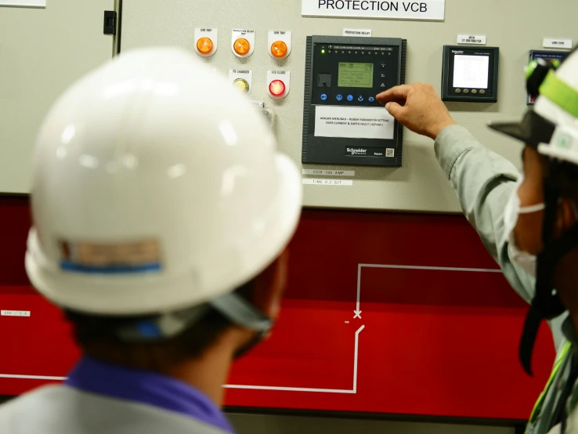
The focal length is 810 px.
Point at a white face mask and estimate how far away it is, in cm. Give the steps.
Location: (511, 224)
Opposite edges: (520, 176), (526, 272)
Apparent size = √((526 − 520)² + (272 − 176)²) = 96 px
Actual size ≈ 10.8 cm
Depth = focal length × actual size ÷ apparent size = 810 × 10.8 ÷ 96 = 91.1 cm
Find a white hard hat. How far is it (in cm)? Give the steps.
Location: (155, 189)
Opposite edges: (30, 276), (261, 116)
Apparent size = √((261 − 30)² + (276 − 116)²) = 281 px
Actual size ≈ 24.3 cm
Depth = focal length × actual size ÷ apparent size = 810 × 24.3 ÷ 281 = 70.0 cm
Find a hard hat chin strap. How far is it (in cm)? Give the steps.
Location: (192, 317)
Opposite edges: (99, 328), (272, 319)
Apparent size = √((272 − 99)² + (328 − 319)²) = 173 px
Actual size ≈ 15.4 cm
Depth = focal length × actual size ÷ apparent size = 810 × 15.4 ÷ 173 = 72.1 cm
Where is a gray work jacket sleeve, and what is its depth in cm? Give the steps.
Location: (483, 196)
Opposite edges: (453, 125), (527, 301)
Apparent size = √((527 − 453)² + (301 − 125)²) = 191 px
Actual size ≈ 25.0 cm
Depth = focal length × actual size ÷ apparent size = 810 × 25.0 ÷ 191 = 106.0 cm
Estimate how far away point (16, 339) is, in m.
1.308
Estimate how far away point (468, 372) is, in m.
1.279
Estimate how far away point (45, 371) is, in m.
1.304
